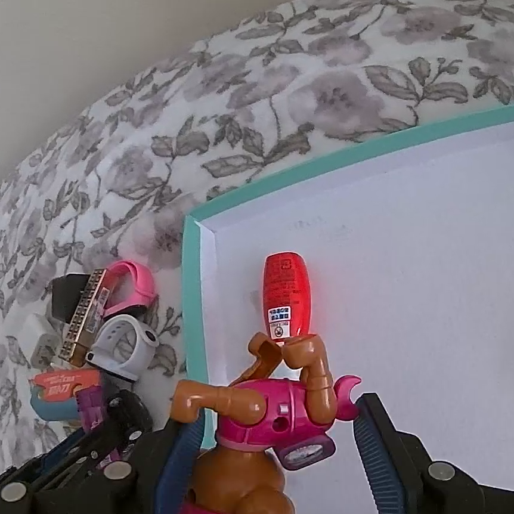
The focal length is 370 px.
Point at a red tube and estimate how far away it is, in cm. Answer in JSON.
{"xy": [285, 296], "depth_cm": 19.9}
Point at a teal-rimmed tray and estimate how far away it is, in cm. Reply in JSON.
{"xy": [388, 141], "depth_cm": 19.1}
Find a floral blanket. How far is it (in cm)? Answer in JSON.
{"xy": [328, 81], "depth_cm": 25.1}
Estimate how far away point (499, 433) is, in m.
0.151
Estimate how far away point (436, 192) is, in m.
0.196
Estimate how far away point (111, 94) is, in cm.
41.7
